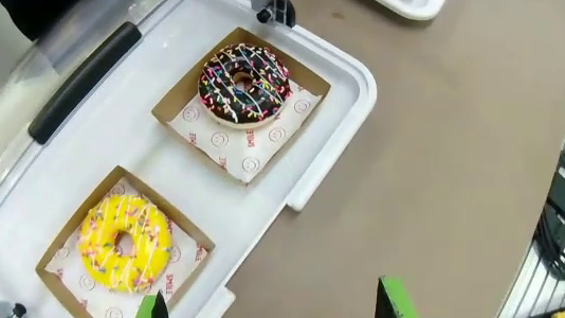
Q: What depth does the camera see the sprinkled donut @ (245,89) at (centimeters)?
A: 37.6 centimeters
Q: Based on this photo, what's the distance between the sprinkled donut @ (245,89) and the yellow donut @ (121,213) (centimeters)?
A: 17.1 centimeters
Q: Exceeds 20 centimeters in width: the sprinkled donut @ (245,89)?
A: No
